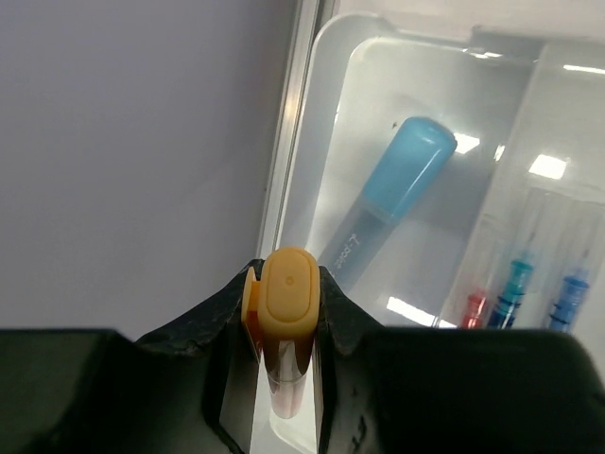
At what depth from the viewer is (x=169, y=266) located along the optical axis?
206 mm

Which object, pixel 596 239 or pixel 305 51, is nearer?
pixel 596 239

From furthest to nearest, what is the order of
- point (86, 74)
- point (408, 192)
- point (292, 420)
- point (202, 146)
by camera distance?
point (292, 420) > point (202, 146) > point (408, 192) > point (86, 74)

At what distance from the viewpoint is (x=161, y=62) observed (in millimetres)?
160

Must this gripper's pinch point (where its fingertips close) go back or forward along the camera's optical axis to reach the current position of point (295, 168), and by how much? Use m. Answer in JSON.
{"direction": "forward", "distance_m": 0.022}

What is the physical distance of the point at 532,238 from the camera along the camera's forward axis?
0.159 metres

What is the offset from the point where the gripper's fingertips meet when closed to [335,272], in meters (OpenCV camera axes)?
(0.024, 0.006, 0.054)

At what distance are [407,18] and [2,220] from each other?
17.4 centimetres

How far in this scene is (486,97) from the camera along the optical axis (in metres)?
0.154

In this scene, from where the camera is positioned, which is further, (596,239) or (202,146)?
(202,146)

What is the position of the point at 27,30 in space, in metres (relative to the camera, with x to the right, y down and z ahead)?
(-0.086, -0.062, 0.115)

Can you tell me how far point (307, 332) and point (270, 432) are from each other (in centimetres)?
19.9

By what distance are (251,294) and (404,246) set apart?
99mm

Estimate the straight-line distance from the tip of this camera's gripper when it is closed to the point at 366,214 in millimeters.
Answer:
55

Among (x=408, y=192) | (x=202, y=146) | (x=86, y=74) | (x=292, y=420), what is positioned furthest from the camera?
(x=292, y=420)

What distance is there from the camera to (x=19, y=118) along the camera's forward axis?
0.396 feet

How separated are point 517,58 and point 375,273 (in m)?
0.113

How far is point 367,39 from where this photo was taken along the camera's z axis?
0.558 feet

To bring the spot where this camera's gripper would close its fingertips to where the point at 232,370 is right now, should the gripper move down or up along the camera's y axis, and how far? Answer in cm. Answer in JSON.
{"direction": "down", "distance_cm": 1.7}

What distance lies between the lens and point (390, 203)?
173 mm

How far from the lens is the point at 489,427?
0.029m

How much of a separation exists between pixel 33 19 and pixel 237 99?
10.5cm

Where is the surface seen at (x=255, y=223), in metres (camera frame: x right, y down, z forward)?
(-0.033, -0.005, 0.265)

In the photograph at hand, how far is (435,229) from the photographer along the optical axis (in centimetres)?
17.5

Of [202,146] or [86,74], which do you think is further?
[202,146]

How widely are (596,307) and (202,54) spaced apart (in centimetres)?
20.9

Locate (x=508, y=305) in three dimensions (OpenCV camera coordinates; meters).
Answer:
(0.093, 0.034, 0.167)
